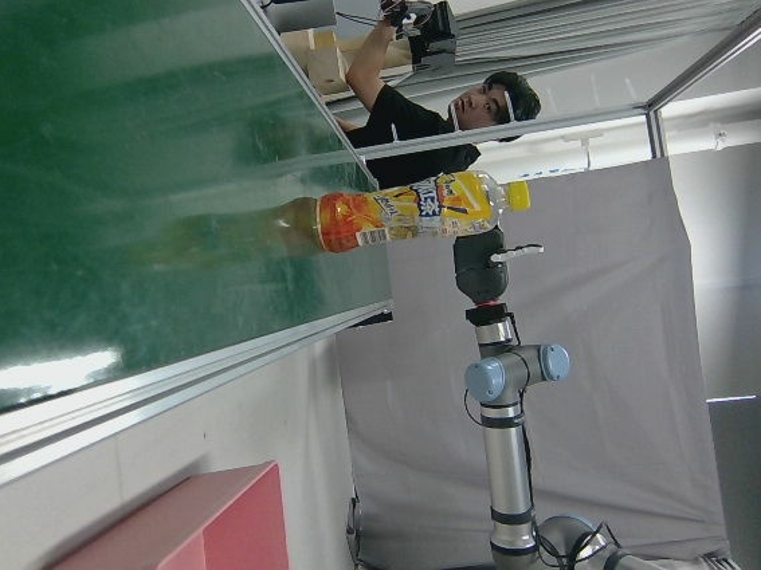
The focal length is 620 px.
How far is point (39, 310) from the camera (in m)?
0.185
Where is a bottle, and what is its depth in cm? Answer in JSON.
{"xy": [458, 204], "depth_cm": 67.1}
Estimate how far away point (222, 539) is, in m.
0.744
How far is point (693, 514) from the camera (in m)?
1.517
